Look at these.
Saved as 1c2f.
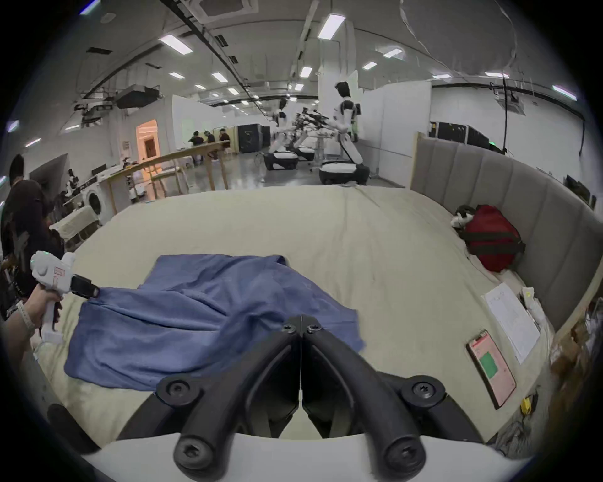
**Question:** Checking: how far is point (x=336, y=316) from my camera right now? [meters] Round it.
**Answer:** Point (x=336, y=316) sits about 0.27 metres away.

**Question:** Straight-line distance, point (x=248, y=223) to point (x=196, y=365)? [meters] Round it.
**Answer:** My estimate is 0.45 metres.

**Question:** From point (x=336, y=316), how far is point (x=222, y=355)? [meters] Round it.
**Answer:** It's about 0.19 metres.

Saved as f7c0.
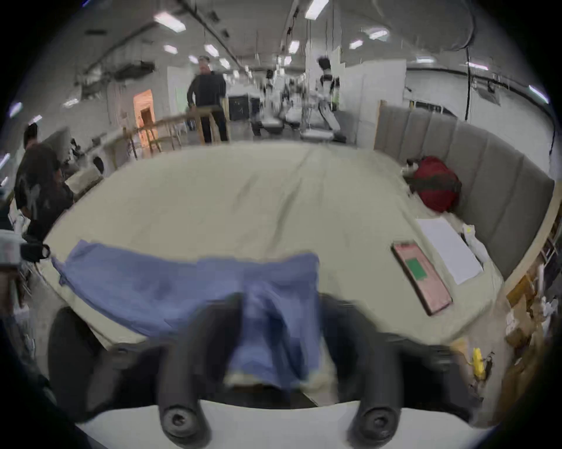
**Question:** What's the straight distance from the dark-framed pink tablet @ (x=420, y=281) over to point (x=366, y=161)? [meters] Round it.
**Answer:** Around 0.69 metres, point to point.

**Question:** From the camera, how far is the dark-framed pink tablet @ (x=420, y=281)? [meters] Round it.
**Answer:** Around 0.22 metres.

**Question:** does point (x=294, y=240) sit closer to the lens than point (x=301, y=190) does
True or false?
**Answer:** True.

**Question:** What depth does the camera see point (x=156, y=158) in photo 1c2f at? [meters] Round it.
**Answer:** Somewhere near 1.31 metres.

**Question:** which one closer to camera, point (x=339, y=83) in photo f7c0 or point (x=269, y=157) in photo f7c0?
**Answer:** It's point (x=269, y=157) in photo f7c0.

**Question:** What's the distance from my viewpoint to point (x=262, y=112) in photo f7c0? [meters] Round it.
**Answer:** Depth: 3.22 metres.

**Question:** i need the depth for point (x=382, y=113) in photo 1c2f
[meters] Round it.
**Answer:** About 2.37 metres from the camera.

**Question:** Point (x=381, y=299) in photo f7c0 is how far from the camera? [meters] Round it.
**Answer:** The camera is 0.21 metres from point (x=381, y=299) in photo f7c0.

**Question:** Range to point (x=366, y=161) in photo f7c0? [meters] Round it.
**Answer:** Close to 0.73 metres.

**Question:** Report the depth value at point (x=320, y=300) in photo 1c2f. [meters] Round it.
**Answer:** I'd estimate 0.29 metres.

